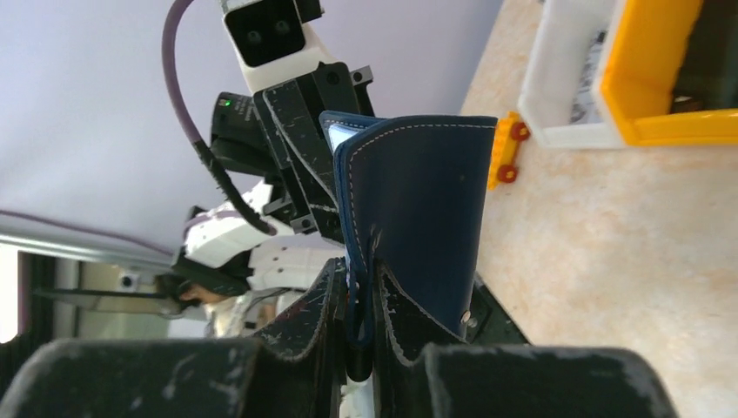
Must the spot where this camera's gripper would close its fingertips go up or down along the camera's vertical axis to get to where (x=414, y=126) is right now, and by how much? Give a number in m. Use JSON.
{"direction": "up", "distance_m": 0.049}

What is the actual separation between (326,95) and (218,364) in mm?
206

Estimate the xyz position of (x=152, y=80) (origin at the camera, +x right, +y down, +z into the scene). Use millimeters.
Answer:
(-399, -241, 686)

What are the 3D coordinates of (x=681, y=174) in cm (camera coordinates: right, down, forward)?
(27.9, -3.3, 33.2)

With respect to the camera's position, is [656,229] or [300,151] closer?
[300,151]

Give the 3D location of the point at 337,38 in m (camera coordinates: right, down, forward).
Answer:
(-0.061, -0.331, 0.719)

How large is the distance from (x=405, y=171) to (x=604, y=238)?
14.08 inches

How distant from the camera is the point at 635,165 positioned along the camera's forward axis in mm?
375

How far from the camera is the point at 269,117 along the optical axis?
23.3 centimetres

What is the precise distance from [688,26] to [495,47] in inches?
14.62

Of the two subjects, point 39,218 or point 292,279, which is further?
point 39,218

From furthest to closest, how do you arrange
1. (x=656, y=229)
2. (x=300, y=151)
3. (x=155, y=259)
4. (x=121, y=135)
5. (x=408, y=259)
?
(x=155, y=259) → (x=121, y=135) → (x=656, y=229) → (x=300, y=151) → (x=408, y=259)

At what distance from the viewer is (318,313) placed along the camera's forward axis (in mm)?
88

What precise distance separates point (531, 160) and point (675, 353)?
29.2cm

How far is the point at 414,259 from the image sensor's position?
0.140 meters

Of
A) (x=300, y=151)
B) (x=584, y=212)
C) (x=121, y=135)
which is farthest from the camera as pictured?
(x=121, y=135)

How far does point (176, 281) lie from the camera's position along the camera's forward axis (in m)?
0.837

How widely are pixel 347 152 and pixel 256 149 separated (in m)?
0.219

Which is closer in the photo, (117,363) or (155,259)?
(117,363)

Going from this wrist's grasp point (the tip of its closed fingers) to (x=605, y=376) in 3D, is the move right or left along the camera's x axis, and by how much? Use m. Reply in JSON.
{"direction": "right", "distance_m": 0.024}

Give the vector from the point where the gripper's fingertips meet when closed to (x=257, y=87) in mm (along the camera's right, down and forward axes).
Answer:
(-67, -99, 87)

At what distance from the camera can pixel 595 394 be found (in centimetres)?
3.1

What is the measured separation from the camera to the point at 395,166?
0.124 metres

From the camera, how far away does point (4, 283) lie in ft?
8.512

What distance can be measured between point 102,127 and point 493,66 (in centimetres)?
73.9

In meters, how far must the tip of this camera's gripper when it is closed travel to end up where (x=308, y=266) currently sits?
0.409

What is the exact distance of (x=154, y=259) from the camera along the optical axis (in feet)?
2.691
